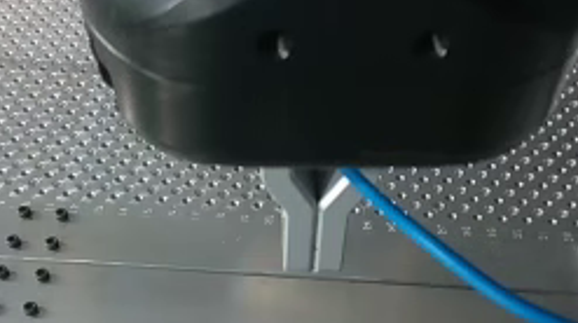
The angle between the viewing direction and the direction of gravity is 45 degrees.
